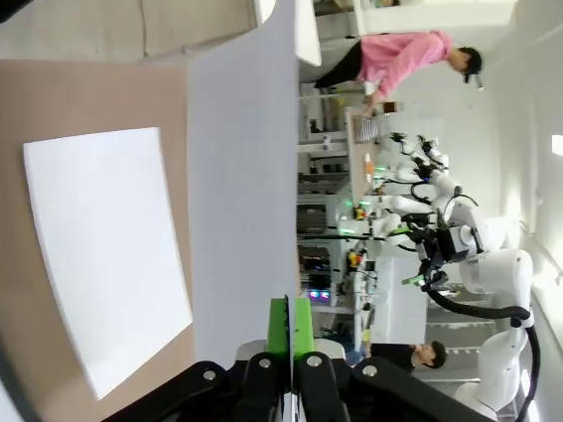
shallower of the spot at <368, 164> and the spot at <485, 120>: the spot at <368, 164>
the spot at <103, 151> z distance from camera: 371 millimeters
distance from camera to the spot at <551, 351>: 2531 millimeters
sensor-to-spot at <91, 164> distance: 354 millimeters
